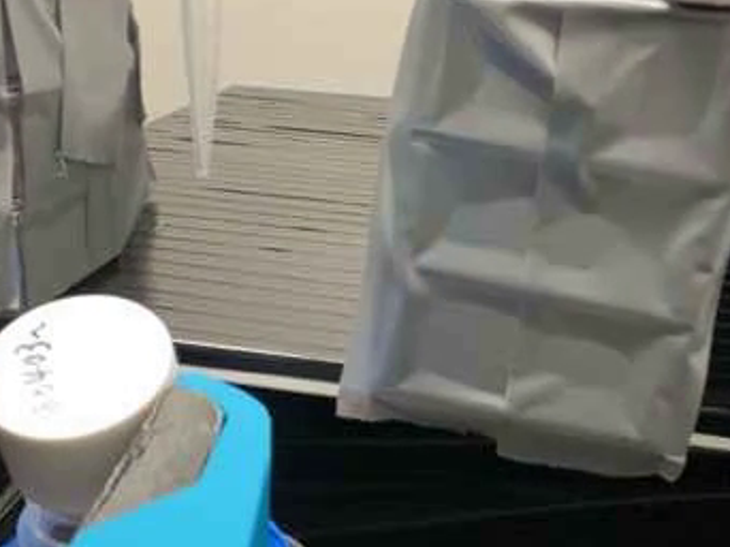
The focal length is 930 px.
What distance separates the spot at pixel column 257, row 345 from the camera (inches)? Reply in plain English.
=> Measured from the camera, the spot at pixel column 257, row 345 is 11.9 inches away.
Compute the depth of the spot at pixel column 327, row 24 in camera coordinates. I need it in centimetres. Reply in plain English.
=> Looking through the camera, the spot at pixel column 327, row 24 is about 74.4 centimetres away.
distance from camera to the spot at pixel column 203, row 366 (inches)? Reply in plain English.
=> In camera coordinates, the spot at pixel column 203, row 366 has a depth of 11.9 inches.
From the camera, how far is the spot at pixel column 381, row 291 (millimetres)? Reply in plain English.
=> In this image, the depth of the spot at pixel column 381, row 291 is roughly 251 millimetres.
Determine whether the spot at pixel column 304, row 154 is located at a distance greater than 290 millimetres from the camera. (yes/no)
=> Yes.
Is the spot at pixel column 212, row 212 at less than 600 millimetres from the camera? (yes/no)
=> Yes.
